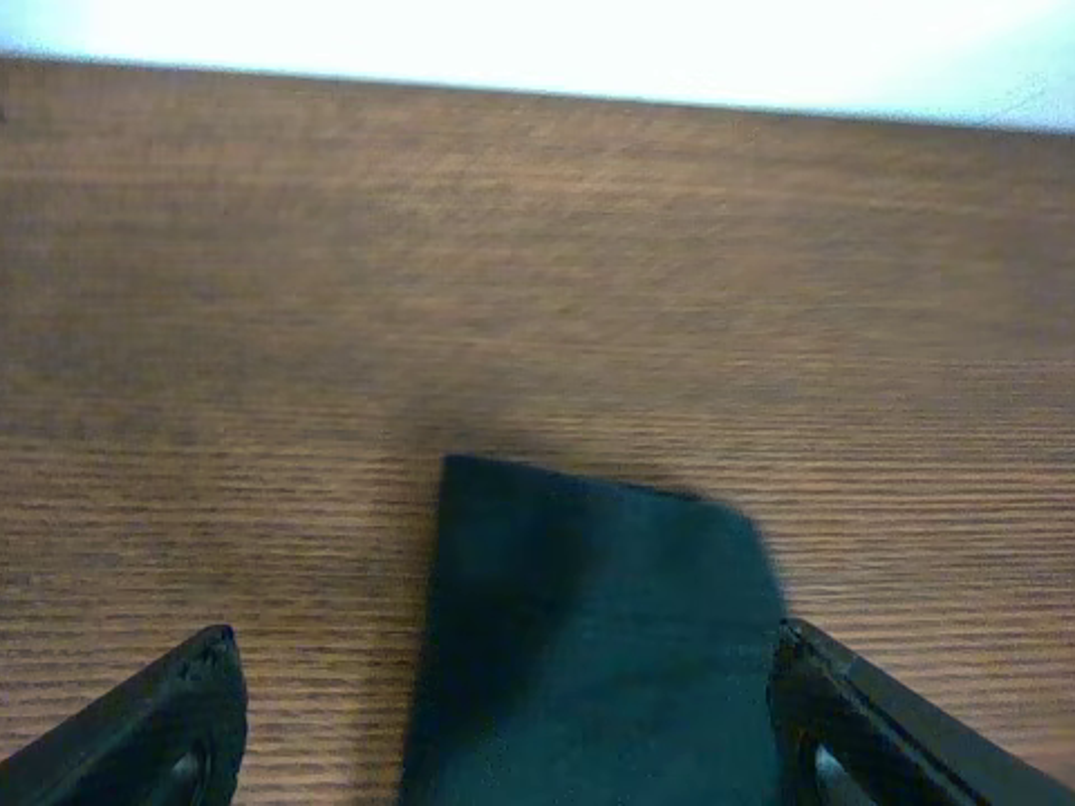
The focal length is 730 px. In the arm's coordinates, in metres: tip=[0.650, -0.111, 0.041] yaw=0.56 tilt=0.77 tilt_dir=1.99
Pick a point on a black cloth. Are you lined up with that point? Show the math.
Black cloth: pixel (608, 603)
Going straight down, the gripper lands at: (479, 654)
Error right in the picture ≈ 0.024 m
Error up in the picture ≈ 0.008 m
Picture right, in the arm's axes = (cos(yaw), sin(yaw)) = (cos(0.56), sin(0.56)) = (0.847, 0.531)
Picture up, in the arm's axes = (-sin(yaw), cos(yaw)) = (-0.531, 0.847)
Move = error right × picture right + error up × picture up = 0.024 × (0.847, 0.531) + 0.008 × (-0.531, 0.847) = (0.016, 0.020) m
Goal = tip + move = (0.650, -0.111) + (0.016, 0.020) = (0.666, -0.091) m
Distance to move = √(0.016² + 0.020²) = 0.026 m
Lined up (within 0.02 m)? 0.026 ≥ 0.02, so no
